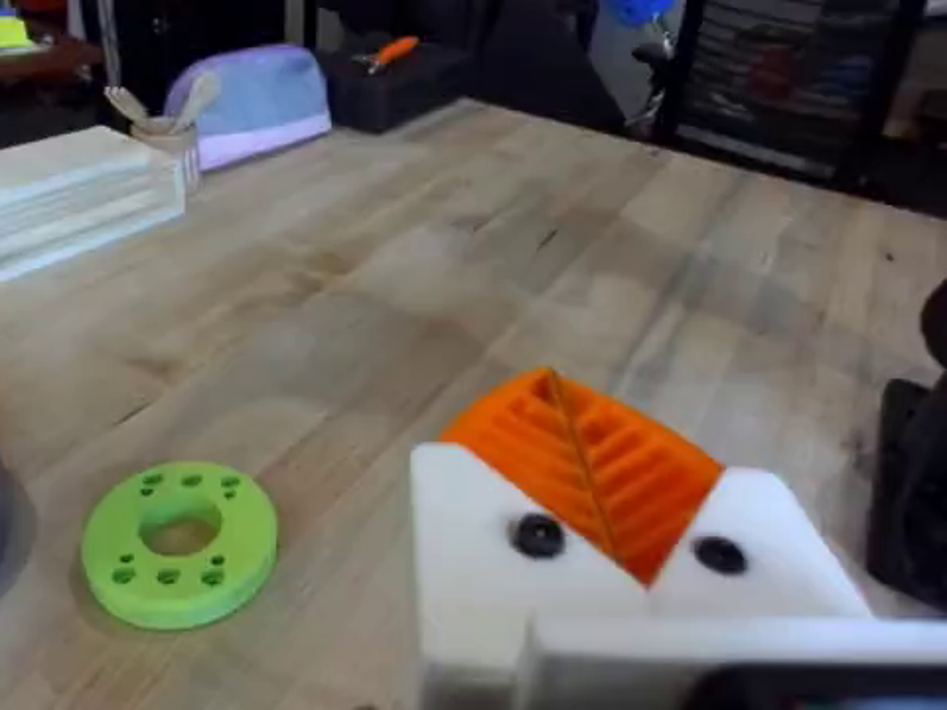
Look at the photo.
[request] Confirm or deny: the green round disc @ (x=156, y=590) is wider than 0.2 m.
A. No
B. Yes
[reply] A. No
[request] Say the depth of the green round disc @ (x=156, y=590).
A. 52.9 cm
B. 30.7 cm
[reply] B. 30.7 cm
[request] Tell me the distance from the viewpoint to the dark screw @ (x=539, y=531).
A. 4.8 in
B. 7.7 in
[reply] A. 4.8 in
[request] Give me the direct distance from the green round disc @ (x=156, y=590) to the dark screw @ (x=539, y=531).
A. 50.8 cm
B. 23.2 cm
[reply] B. 23.2 cm
